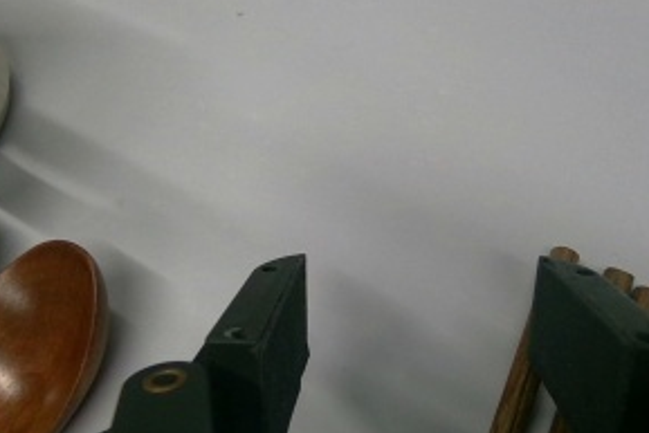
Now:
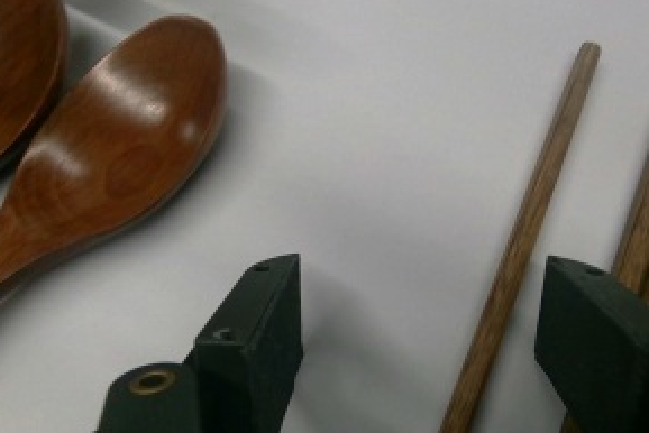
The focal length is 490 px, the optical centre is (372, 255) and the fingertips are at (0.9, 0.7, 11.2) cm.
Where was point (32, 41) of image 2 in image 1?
out of view
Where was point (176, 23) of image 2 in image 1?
[56, 248]
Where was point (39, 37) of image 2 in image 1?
out of view
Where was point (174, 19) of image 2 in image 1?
[54, 243]
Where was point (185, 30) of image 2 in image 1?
[64, 254]
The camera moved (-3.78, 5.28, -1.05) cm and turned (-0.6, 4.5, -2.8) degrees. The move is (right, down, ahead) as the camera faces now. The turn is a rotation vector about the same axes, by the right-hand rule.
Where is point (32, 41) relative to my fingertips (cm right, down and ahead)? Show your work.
Match in image 1: out of view, so can't triangulate
Estimated depth ≈ 13.2 cm
Right of the camera ≈ -9.3 cm
Down from the camera ≈ -5.9 cm
Offset = (right, down, depth) - fingertips = (-9.3, -5.9, 13.2) - (0.9, 0.7, 11.2) = (-10.2, -6.6, 2.0) cm
Between the fingers? no
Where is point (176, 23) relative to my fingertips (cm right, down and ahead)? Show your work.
Match in image 1: (56, 248)
Lens distortion: small
Without the rotation = (56, 248) rotated by (0.6, -4.5, 2.8) degrees = (-1, 225)
Disparity in y = 225 - 23 = 202 px
Pixels from centre = 225 - 255 = -30 px
Depth = (focal length * move down - pixels from centre * move ahead) / disparity = (490 * 5.28 - (-30) * (-1.05)) / 202 = (2587.2 - 31.5) / 202 = 2555.7 / 202 = 12.7 cm
Right of the camera = (x - centre x) * depth / focal length = (176 - 372) * 12.7 / 490 = -5.1 cm
Down from the camera = (y - centre y) * depth / focal length = (23 - 255) * 12.7 / 490 = -6.0 cm
Offset = (right, down, depth) - fingertips = (-5.1, -6.0, 12.7) - (0.9, 0.7, 11.2) = (-6.0, -6.7, 1.5) cm
Between the fingers? no
